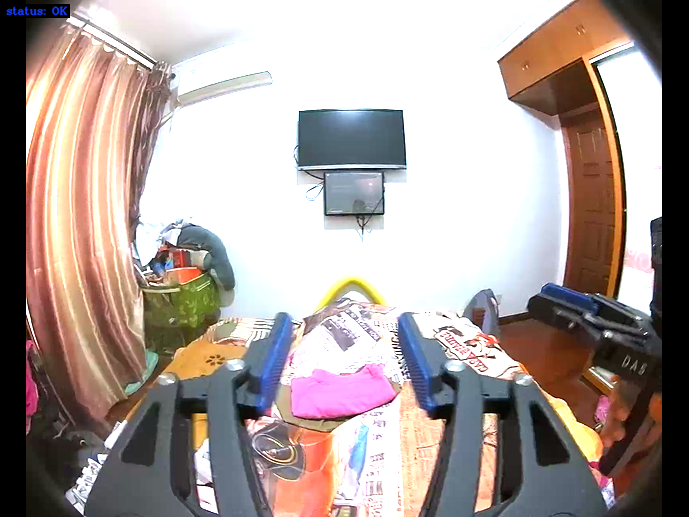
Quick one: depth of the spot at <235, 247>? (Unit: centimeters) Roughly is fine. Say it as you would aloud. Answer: one hundred sixty-eight centimetres
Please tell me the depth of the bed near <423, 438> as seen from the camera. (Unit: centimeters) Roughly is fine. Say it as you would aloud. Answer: thirty-six centimetres
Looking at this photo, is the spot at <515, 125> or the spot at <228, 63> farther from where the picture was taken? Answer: the spot at <515, 125>
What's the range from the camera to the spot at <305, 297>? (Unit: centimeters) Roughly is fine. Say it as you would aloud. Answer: one hundred seventy-five centimetres
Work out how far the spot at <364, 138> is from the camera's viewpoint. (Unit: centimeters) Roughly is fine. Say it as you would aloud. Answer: one hundred fifty-one centimetres
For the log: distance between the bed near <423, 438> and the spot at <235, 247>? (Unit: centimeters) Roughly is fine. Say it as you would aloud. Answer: one hundred sixty-nine centimetres
